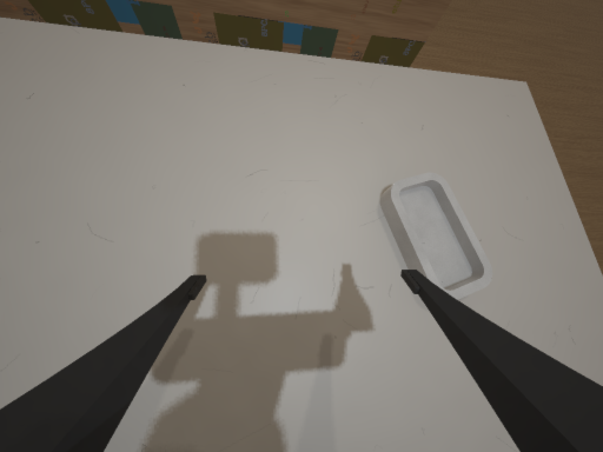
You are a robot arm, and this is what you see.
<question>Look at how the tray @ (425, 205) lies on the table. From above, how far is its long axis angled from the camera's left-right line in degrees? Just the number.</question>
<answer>71</answer>
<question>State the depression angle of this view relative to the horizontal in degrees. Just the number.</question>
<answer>72</answer>
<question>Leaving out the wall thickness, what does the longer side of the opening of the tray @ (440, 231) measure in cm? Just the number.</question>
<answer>10</answer>
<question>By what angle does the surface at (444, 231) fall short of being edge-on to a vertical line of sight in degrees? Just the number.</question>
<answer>89</answer>
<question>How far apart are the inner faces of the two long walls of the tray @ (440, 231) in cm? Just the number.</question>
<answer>5</answer>
